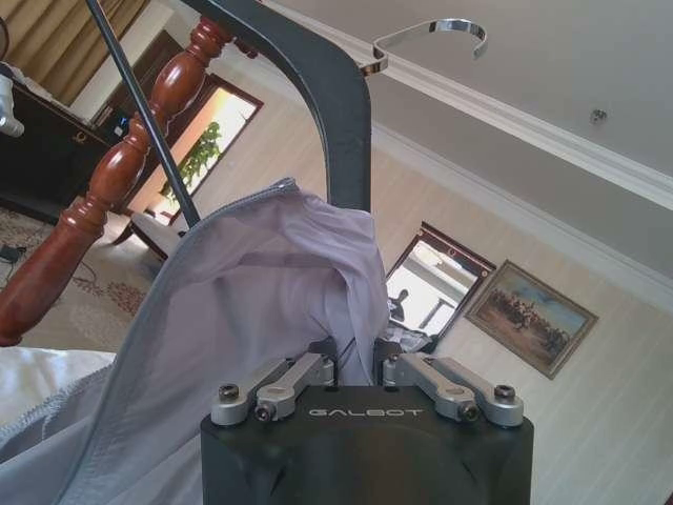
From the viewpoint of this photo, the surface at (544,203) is 335.2 cm away.
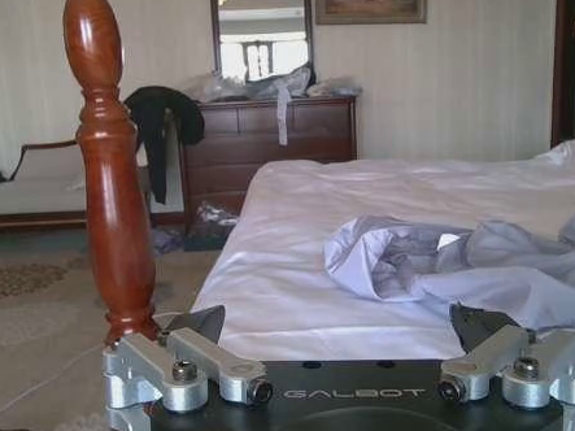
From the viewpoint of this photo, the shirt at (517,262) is 51.5 cm away.
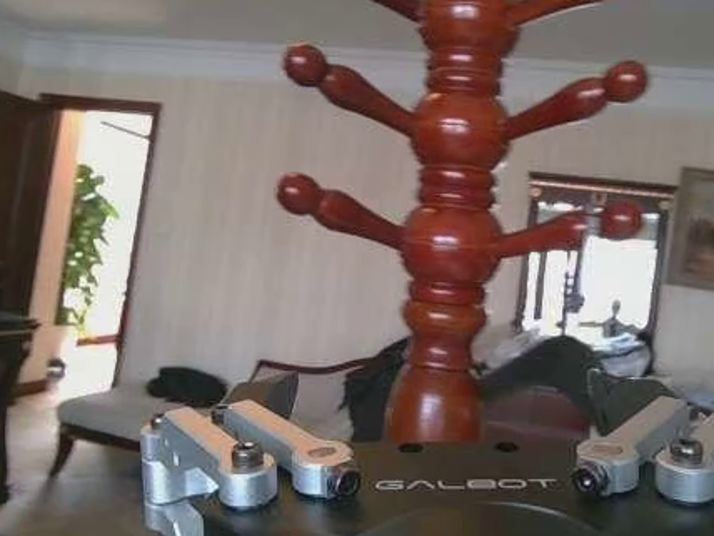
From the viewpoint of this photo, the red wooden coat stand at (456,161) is 51.2 cm away.
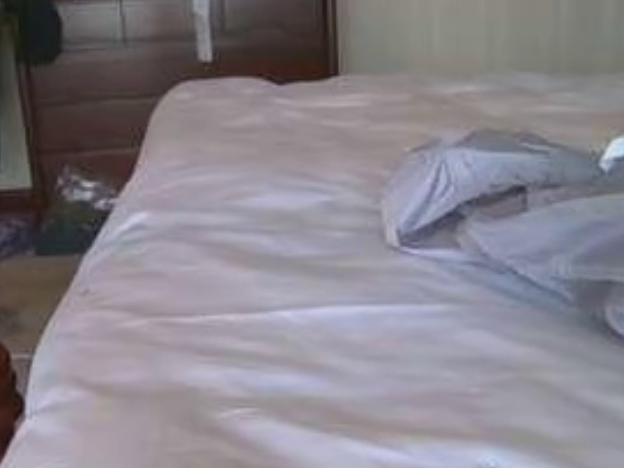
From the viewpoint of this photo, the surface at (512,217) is 55.2 cm away.
